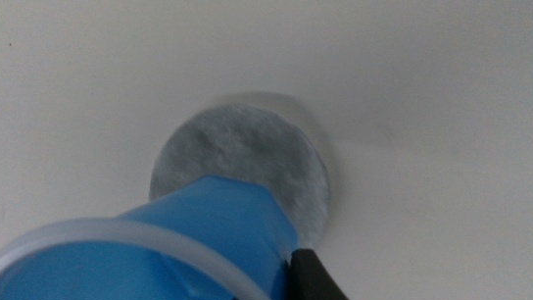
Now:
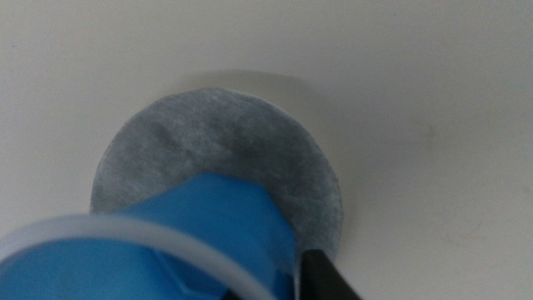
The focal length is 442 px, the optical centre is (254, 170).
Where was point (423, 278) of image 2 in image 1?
[389, 237]
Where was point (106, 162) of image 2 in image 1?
[160, 157]
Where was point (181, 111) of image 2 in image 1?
[215, 120]
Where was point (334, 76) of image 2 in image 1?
[322, 95]
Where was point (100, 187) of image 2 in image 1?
[156, 176]
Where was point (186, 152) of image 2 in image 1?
[218, 149]
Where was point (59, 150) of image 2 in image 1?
[126, 150]
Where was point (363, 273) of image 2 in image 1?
[346, 234]
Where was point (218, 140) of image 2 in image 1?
[241, 140]
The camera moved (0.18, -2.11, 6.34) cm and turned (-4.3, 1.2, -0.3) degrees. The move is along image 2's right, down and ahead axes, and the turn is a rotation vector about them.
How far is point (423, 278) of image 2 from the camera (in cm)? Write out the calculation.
Match in image 1: (389, 237)
Lens distortion: small
Without the rotation = (389, 237) rotated by (4.3, -1.2, 0.3) degrees = (378, 204)
Disparity in y = 204 - 278 = -74 px
Pixels from centre = 204 - 170 = 34 px
Depth = (focal length * move down - pixels from centre * move ahead) / disparity = (442 * (-2.11) - 34 * 6.34) / (-74) = (-932.62 - 215.56) / (-74) = -1148.18 / (-74) = 15.5 cm
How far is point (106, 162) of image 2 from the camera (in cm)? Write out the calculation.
Match in image 1: (160, 157)
Lens distortion: small
Without the rotation = (160, 157) rotated by (4.3, -1.2, 0.3) degrees = (150, 123)
Disparity in x = 150 - 106 = 44 px
Pixels from centre = 150 - 254 = -104 px
Depth = (focal length * move right - pixels from centre * move ahead) / disparity = (442 * 0.18 - (-104) * 6.34) / 44 = (79.56 - (-659.36)) / 44 = 738.92 / 44 = 16.8 cm
